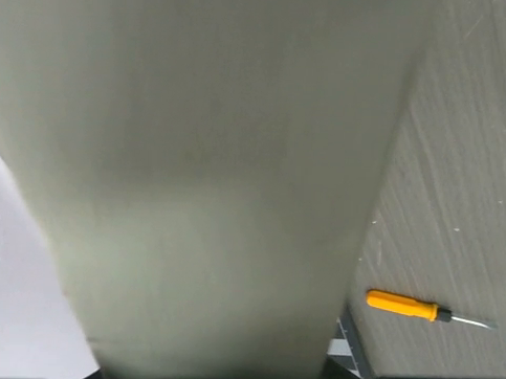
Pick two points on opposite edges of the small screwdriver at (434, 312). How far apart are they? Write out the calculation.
Actual span ~ 13.7 cm
Endpoints: (367, 296), (494, 327)
Span in pixels = sqrt((494 - 367)**2 + (327 - 296)**2) = 131 px
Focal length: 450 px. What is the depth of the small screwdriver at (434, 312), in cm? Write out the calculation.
Distance from the camera = focal length * actual span / span in pixels = 450 * 13.7 / 131 = 47.1 cm
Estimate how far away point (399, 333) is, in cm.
54.9
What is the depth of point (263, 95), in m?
0.043
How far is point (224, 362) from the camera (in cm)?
6.5
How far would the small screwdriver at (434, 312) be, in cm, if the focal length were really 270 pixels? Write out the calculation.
Distance from the camera = focal length * actual span / span in pixels = 270 * 13.7 / 131 = 28.2 cm
